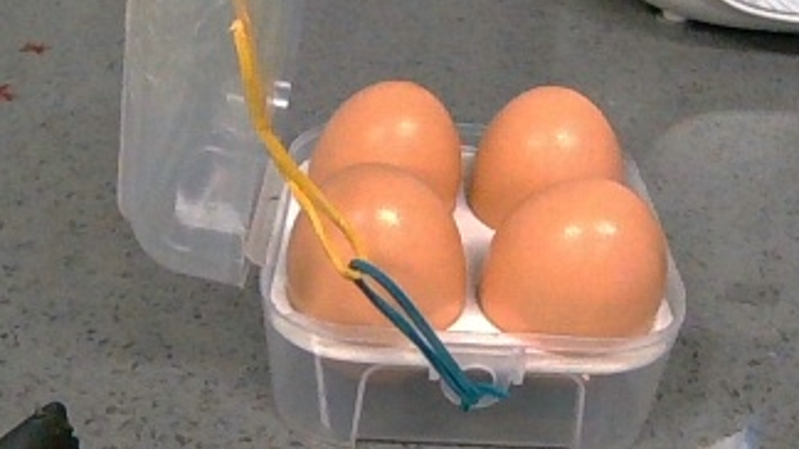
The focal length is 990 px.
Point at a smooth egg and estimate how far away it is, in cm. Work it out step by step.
Pixel: (575, 262)
Endpoints: (489, 252), (666, 261)
Size in pixels = sqrt((666 - 489)**2 + (261 - 252)**2) = 177 px
Actual size ~ 4.0 cm
Distance = focal length * actual size / size in pixels = 990 * 4.0 / 177 = 22.4 cm
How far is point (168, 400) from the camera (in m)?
0.25
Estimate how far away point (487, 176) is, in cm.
26.3
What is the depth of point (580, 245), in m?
0.21
